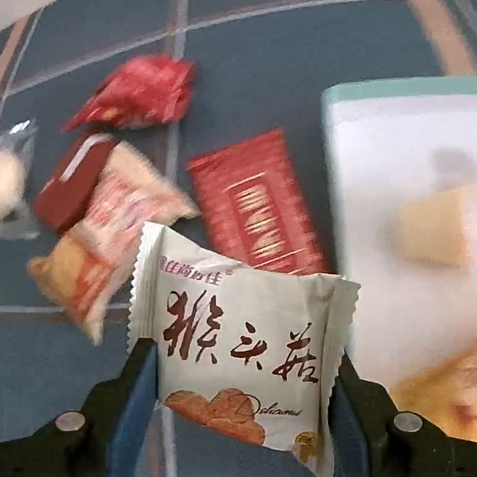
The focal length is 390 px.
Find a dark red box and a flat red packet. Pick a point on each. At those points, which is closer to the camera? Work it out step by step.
Dark red box: at (71, 182), depth ~ 23.5 cm
Flat red packet: at (258, 204), depth ~ 21.0 cm
Depths: 21.0 < 23.5
Answer: flat red packet
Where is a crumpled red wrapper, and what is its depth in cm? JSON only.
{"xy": [140, 93], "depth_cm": 23.3}
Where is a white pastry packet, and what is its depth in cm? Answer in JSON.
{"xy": [242, 337], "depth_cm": 10.7}
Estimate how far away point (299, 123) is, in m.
0.230
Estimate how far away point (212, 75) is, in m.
0.261
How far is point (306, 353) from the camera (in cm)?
10.3
